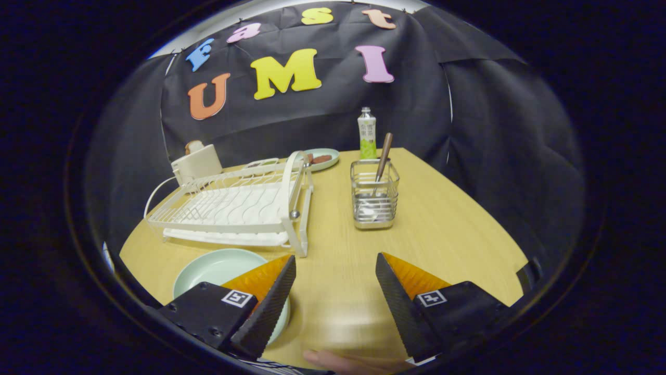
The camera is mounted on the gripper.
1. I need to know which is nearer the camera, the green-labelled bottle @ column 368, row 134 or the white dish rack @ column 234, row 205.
the white dish rack
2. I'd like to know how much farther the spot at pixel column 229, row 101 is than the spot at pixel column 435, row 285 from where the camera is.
523 mm
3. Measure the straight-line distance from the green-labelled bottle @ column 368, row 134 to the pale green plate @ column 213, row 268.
549 mm
